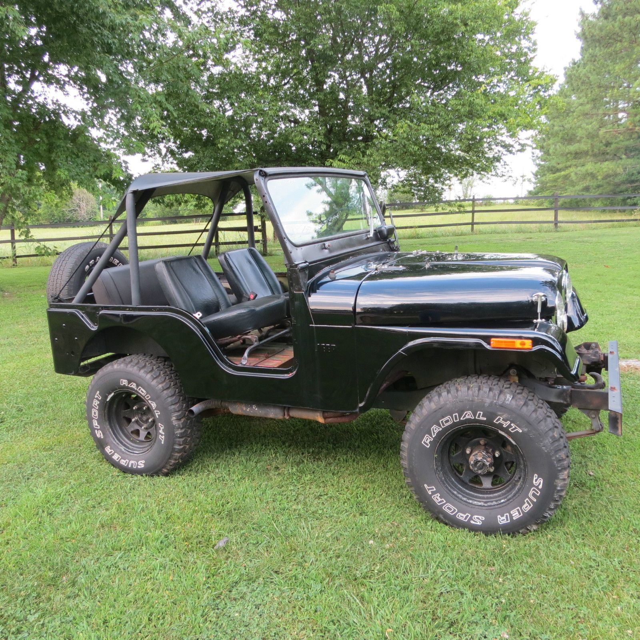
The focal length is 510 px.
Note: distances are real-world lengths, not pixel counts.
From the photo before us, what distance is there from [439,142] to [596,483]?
1033cm

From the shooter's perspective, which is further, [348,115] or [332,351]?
[348,115]

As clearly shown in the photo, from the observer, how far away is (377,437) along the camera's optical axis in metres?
3.85

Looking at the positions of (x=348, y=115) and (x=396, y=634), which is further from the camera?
(x=348, y=115)

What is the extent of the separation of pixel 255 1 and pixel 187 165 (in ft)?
14.9

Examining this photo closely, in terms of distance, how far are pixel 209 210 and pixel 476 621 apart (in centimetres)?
456

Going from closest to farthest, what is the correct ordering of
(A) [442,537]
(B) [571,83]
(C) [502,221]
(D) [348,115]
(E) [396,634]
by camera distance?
(E) [396,634] → (A) [442,537] → (D) [348,115] → (C) [502,221] → (B) [571,83]

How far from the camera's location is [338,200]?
3.74m

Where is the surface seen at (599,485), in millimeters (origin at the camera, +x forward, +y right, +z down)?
(3025, 1641, 971)

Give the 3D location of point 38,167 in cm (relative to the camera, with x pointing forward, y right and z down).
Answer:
(979, -536, -291)

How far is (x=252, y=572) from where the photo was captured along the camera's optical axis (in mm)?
2469

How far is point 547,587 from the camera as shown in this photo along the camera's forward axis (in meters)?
2.27

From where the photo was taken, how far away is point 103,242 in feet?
14.8

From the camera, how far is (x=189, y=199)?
5.42 metres

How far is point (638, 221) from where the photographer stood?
1917 centimetres

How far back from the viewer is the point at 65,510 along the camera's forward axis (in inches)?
120

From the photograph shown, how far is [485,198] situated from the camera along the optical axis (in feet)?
60.2

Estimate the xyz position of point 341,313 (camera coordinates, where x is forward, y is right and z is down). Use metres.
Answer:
(2.79, 0.12, -0.03)

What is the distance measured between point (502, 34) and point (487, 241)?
18.1ft

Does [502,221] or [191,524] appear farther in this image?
[502,221]

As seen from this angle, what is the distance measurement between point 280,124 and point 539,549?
12.0 m

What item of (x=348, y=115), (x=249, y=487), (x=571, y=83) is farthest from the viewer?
(x=571, y=83)

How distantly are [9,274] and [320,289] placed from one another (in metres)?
14.2
